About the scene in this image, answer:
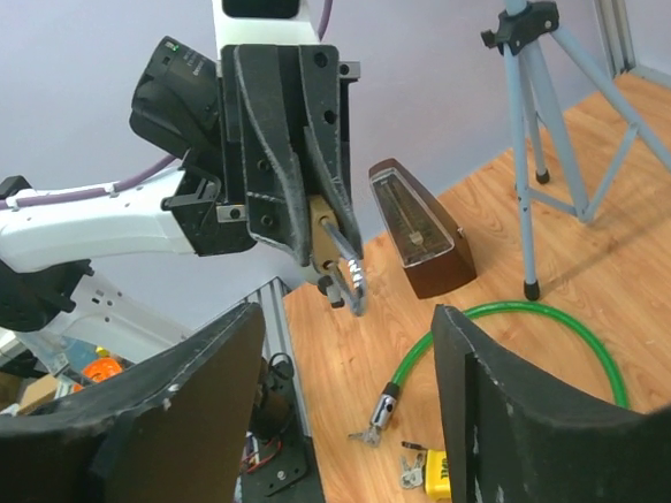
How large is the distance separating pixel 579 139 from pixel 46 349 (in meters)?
1.11

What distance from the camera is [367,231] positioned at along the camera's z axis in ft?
2.98

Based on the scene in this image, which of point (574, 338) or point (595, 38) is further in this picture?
point (595, 38)

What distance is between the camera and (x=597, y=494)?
0.04 meters

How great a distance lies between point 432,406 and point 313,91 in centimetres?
45.5

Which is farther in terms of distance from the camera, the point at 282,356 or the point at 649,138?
the point at 282,356

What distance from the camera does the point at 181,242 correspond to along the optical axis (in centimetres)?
41.0

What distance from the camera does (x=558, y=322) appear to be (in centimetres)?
57.3

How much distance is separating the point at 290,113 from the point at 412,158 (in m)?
0.64

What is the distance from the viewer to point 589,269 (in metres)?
0.60

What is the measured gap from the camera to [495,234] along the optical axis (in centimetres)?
72.1

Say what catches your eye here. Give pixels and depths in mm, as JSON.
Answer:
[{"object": "held padlock", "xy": [325, 239], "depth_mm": 218}]

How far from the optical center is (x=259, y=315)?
142mm

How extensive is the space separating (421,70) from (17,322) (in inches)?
25.18

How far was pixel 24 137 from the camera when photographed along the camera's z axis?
721mm

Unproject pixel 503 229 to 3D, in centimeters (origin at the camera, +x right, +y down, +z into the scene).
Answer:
(25.0, -3.3, 72.0)

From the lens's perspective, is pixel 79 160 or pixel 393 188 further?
pixel 79 160

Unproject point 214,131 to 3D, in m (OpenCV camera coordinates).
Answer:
(-0.081, -0.081, 0.339)
